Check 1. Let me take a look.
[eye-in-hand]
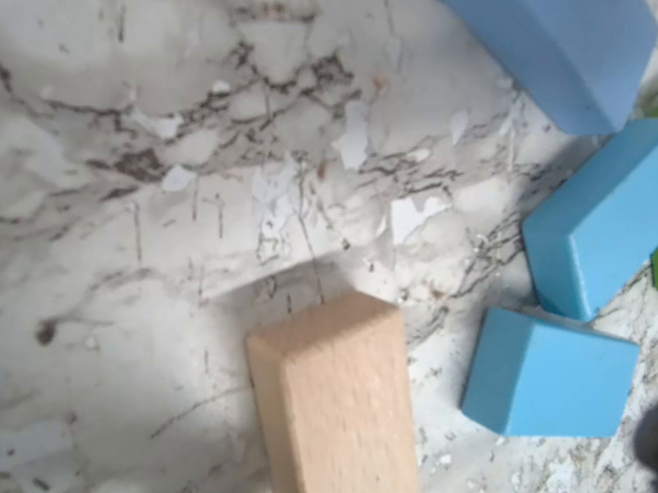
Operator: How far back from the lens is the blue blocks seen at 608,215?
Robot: Around 14 centimetres.
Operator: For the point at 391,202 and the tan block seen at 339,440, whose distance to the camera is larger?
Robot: It would be the point at 391,202.
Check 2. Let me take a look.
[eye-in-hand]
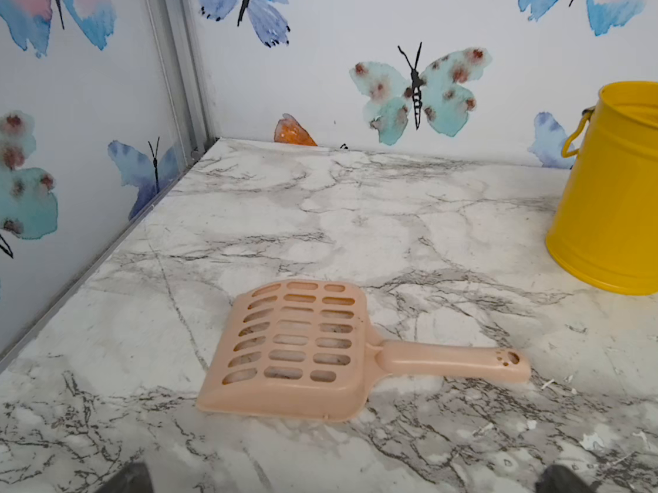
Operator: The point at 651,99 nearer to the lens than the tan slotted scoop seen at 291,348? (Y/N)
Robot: N
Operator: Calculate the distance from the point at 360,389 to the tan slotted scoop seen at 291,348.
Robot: Best guess: 4 centimetres.
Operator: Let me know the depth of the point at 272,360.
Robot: I'd say 22 centimetres.
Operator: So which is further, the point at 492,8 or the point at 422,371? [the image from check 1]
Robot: I'd go with the point at 422,371.
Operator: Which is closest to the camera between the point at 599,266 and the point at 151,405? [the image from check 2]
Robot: The point at 151,405, by the look of it.
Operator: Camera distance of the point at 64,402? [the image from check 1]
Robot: I'd estimate 8 centimetres.
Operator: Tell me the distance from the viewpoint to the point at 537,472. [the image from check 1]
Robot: Its depth is about 17 centimetres.
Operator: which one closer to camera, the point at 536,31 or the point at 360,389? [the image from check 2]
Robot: The point at 360,389 is closer.
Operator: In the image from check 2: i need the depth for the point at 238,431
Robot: About 21 centimetres from the camera.
